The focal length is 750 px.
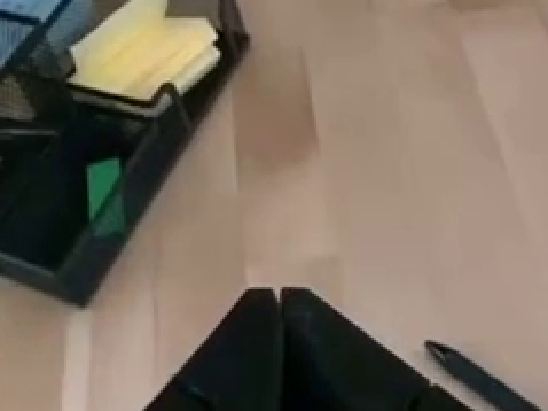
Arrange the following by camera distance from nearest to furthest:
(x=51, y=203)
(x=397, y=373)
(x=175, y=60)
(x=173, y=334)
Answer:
(x=397, y=373) → (x=173, y=334) → (x=51, y=203) → (x=175, y=60)

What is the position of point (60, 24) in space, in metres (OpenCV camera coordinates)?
(-0.129, -0.109, 0.437)

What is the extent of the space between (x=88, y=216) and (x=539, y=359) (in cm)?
23.6

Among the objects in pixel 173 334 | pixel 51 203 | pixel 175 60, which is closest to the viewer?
pixel 173 334

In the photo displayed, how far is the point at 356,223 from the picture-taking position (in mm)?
387

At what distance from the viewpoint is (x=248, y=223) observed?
39.7 centimetres

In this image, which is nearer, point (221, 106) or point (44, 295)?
point (44, 295)

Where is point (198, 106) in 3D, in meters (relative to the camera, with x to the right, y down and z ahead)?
(-0.046, -0.059, 0.439)

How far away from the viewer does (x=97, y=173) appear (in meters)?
0.418

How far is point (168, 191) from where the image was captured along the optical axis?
16.41 inches

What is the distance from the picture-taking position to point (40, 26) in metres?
0.367

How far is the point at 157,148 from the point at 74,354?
11.8 cm

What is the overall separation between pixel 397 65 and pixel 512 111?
0.072 m

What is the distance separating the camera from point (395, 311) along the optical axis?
1.169 ft

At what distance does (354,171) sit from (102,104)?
143mm

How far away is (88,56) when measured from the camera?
403mm

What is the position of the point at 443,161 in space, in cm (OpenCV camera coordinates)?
(8.9, -2.3, 40.3)

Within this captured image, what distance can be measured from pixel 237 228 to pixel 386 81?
12.9cm

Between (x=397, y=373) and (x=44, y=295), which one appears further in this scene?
(x=44, y=295)

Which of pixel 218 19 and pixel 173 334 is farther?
pixel 218 19

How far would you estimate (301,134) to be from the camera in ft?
1.404

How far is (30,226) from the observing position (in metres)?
0.381

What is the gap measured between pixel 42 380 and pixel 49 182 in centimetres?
10.6
